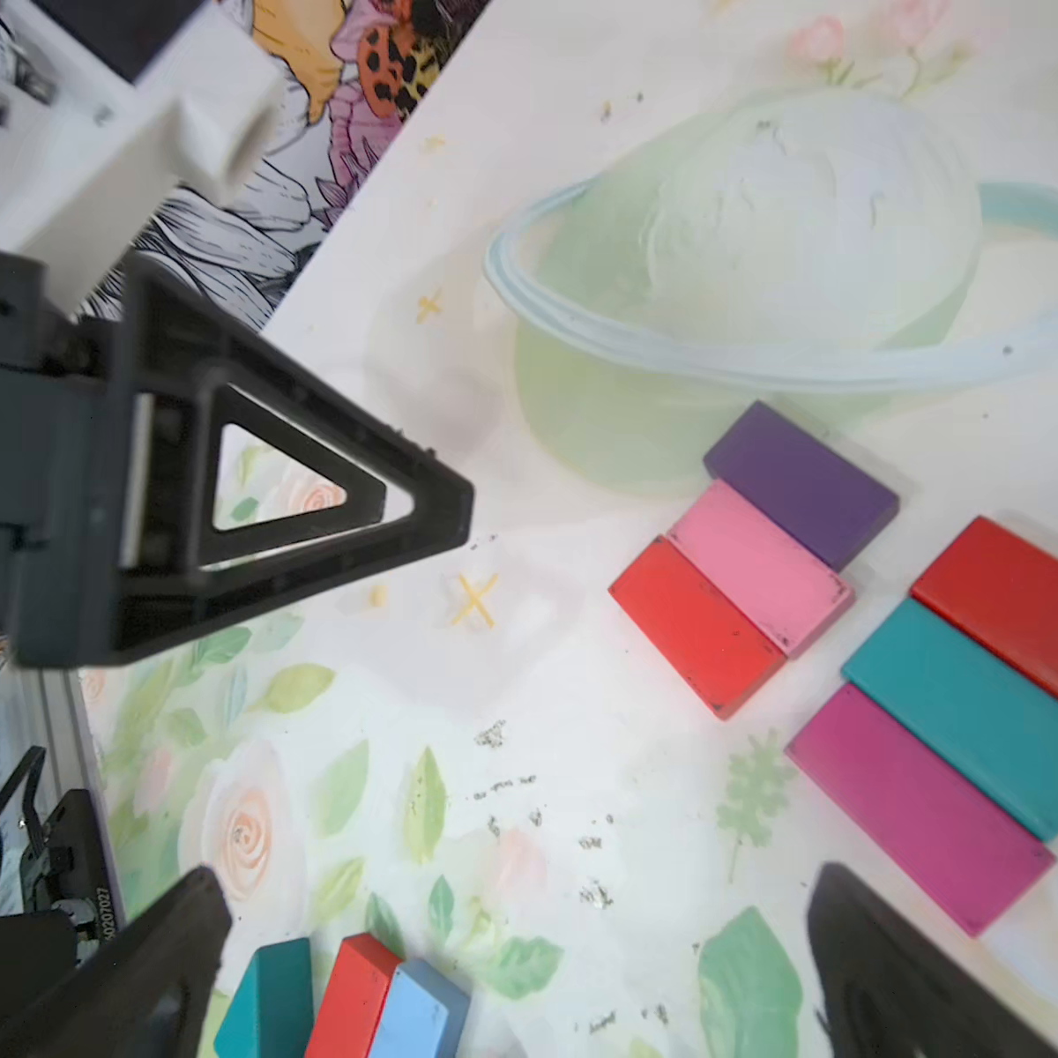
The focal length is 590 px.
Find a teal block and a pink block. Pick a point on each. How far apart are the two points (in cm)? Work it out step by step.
Teal block: pixel (1038, 758), depth ≈ 15.5 cm
Pink block: pixel (956, 843), depth ≈ 15.8 cm
Difference in the image plane ≈ 2.9 cm
Depth difference = 15.8 − 15.5 = 0.3 cm
Total distance = √(difference in the image plane² + depth difference²) = √(2.9² + 0.3²) = 2.9 cm
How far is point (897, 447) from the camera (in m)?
0.204
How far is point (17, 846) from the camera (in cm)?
41.0
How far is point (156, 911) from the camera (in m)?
0.082
